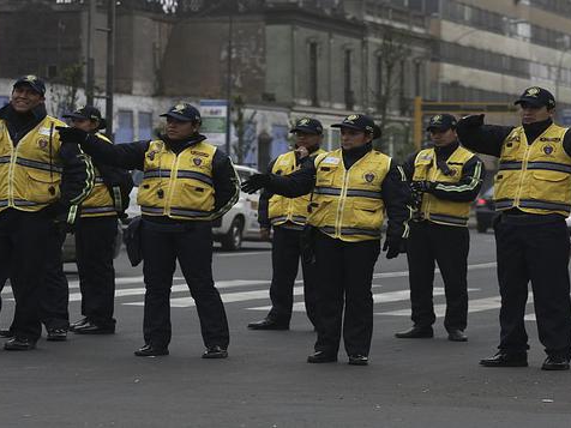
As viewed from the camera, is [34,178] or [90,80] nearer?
[34,178]

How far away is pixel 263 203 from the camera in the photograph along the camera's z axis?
1528cm

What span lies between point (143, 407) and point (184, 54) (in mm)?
62690

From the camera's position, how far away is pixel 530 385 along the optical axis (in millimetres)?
10859

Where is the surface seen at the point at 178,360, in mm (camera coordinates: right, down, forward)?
(-744, 1014, 12059)

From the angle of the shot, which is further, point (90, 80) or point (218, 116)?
point (218, 116)

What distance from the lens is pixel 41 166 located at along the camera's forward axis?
1264cm

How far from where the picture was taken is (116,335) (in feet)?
45.8

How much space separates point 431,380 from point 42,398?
2602 millimetres

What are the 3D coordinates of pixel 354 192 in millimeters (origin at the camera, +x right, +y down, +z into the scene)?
(483, -151, 12190)

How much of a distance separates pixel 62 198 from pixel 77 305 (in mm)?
4414

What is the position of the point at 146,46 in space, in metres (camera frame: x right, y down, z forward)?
(-5.51, -6.68, 69.22)

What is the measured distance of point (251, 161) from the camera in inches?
2608

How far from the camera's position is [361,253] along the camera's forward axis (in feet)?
39.9

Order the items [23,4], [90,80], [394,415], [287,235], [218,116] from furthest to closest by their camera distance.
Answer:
[23,4], [218,116], [90,80], [287,235], [394,415]

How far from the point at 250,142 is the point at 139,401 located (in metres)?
50.3

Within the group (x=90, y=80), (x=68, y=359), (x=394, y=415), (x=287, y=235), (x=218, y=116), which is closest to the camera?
(x=394, y=415)

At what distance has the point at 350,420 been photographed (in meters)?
9.09

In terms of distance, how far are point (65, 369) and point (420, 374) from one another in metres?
2.32

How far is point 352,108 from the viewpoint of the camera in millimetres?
76327

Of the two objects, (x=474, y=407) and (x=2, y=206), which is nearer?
(x=474, y=407)

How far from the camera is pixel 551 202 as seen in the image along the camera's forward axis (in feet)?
38.9

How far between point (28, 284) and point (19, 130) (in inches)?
44.6
